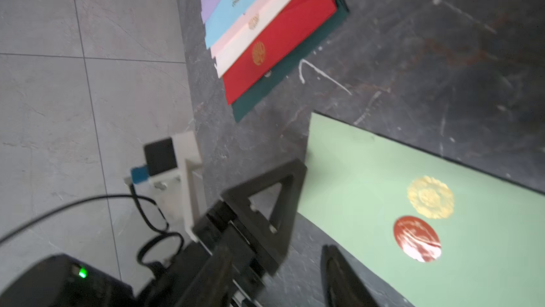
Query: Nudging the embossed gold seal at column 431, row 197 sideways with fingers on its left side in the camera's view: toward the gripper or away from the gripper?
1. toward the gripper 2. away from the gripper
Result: 2
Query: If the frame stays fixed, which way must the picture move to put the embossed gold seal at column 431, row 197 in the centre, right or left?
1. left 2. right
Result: 1
